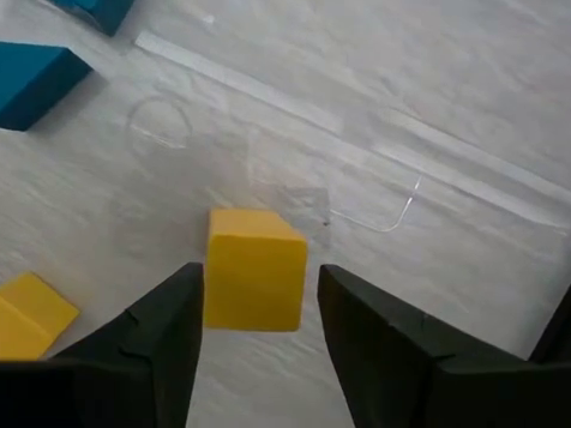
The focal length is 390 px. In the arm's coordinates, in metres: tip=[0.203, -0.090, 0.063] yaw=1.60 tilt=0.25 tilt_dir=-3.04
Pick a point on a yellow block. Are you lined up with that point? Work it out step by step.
Yellow block: at (256, 271)
Spot straight below the gripper: (262, 266)
Error right in the picture ≈ -0.002 m
Error up in the picture ≈ -0.002 m
Picture right, in the arm's axes = (cos(yaw), sin(yaw)) = (cos(1.60), sin(1.60)) = (-0.029, 1.000)
Picture up, in the arm's axes = (-sin(yaw), cos(yaw)) = (-1.000, -0.029)
Move = error right × picture right + error up × picture up = -0.002 × (-0.029, 1.000) + (-0.002) × (-1.000, -0.029) = (0.002, -0.002) m
Goal = tip + move = (0.203, -0.090) + (0.002, -0.002) = (0.205, -0.092) m
Length of the move = √(0.002² + (-0.002)²) = 0.003 m
Lined up (within 0.02 m)? 0.003 < 0.02, so yes
